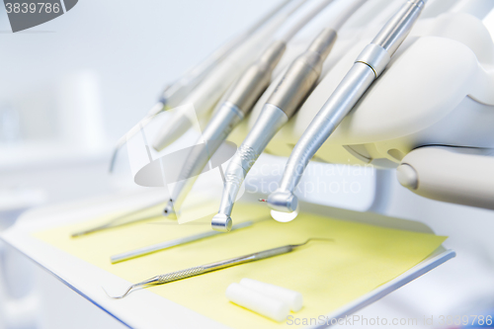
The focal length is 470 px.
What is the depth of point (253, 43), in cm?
40.9
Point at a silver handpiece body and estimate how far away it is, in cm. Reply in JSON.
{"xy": [273, 120], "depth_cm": 29.1}
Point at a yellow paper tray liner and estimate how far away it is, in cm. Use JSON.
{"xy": [288, 271], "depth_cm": 27.9}
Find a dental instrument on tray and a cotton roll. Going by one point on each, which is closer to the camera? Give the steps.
Dental instrument on tray: at (217, 266), depth ≈ 28.3 cm
Cotton roll: at (258, 302), depth ≈ 23.1 cm
Depths: 23.1 < 28.3
Answer: cotton roll
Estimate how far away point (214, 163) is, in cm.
33.1
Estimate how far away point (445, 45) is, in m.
0.254
